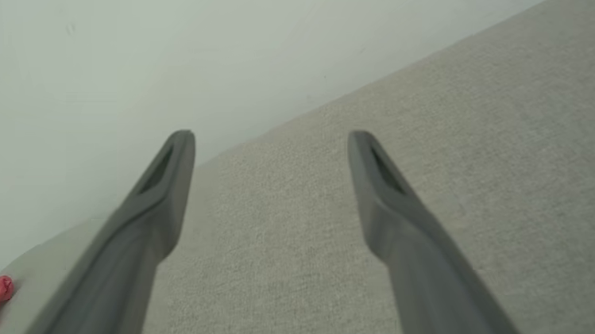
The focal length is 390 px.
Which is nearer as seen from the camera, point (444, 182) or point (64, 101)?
point (444, 182)

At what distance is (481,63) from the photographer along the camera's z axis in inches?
14.42

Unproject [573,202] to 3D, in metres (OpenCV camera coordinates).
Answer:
(0.152, 0.019, 0.226)

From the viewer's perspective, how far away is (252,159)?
0.45 meters

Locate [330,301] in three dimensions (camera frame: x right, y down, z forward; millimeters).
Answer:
(20, 83, 256)

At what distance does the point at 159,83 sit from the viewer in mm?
638

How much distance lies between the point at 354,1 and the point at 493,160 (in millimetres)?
369

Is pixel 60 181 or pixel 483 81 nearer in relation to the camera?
pixel 483 81

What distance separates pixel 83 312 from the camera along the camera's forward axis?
6.1 cm

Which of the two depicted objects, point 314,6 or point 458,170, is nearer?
point 458,170

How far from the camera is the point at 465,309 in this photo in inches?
2.61

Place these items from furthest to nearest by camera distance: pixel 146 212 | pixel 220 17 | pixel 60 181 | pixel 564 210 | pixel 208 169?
pixel 60 181 → pixel 220 17 → pixel 208 169 → pixel 564 210 → pixel 146 212

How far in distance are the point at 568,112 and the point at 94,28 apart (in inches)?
24.77

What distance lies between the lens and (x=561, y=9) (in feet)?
1.22

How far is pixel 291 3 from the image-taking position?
1.817 feet

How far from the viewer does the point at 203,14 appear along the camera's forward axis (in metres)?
0.56

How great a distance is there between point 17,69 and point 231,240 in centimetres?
57.4

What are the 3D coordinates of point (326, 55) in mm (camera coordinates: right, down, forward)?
(46, -177, 601)

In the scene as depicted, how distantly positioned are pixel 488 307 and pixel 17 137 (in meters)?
0.88

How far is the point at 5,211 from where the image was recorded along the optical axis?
0.85 m

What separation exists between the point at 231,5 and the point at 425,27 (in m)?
0.29

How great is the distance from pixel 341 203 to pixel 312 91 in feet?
1.19

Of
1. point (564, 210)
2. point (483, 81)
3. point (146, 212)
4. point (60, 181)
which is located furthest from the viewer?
point (60, 181)
